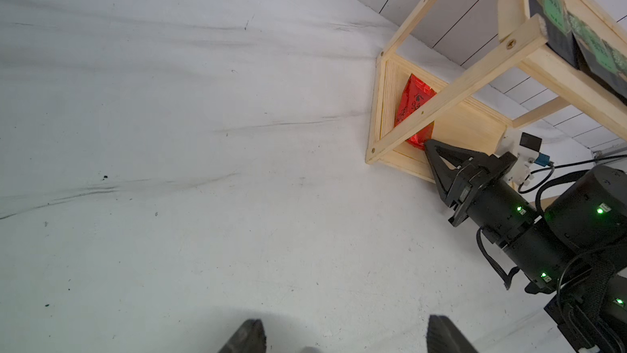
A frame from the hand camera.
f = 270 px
[INFO] tool tip to the red pouch seen at (418, 92): 14.2 inches.
